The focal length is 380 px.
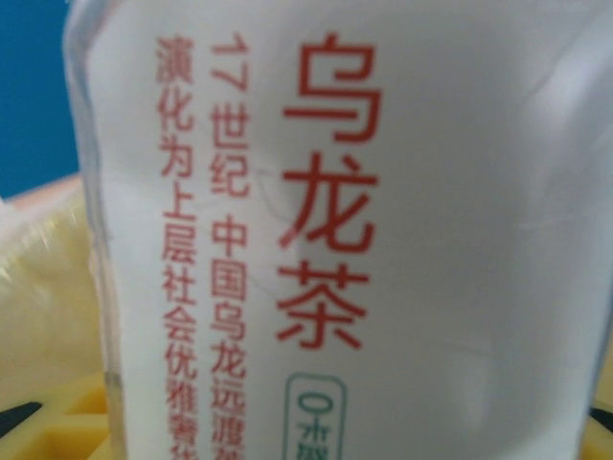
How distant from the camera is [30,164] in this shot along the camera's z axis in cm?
41.6

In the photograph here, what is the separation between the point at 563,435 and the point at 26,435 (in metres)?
0.08

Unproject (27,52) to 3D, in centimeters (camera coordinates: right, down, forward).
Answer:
(-26.2, -16.8, 35.2)

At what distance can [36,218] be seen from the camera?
459mm

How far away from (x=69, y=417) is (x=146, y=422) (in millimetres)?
14

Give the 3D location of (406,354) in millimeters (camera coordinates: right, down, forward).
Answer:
(13, 16, 50)

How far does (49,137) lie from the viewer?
0.41 metres

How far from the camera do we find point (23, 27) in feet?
1.11

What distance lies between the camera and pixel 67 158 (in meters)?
0.43

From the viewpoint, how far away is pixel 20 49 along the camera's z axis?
34.8cm

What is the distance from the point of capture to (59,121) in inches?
15.93

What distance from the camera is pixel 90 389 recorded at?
69mm

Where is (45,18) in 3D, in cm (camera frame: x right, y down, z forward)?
(-23.9, -19.4, 34.3)

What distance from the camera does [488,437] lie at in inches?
2.15
